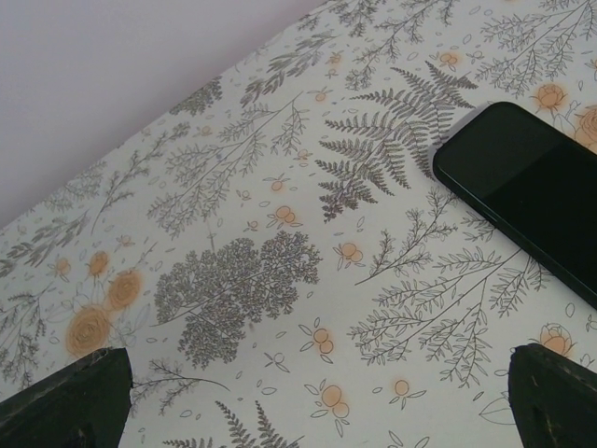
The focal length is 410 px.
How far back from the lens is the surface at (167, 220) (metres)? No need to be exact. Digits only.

0.34

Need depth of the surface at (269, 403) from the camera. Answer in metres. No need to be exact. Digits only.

0.26

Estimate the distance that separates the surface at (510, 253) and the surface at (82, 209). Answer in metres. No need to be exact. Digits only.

0.35

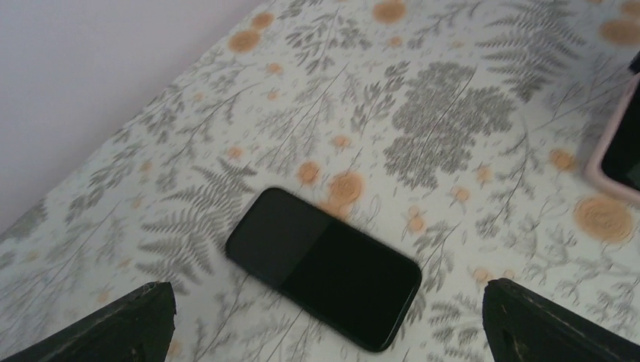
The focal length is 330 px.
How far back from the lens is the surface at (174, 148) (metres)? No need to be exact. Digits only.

0.35

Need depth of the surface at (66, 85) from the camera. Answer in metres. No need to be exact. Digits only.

0.32

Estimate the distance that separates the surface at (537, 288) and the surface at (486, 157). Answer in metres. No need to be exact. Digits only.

0.11

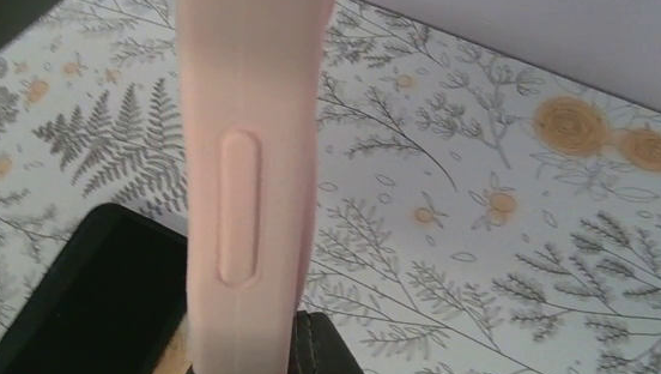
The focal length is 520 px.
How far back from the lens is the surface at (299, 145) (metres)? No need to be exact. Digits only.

0.05

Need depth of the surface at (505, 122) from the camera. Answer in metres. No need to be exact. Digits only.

0.31

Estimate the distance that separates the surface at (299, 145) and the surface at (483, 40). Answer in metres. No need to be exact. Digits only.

0.33

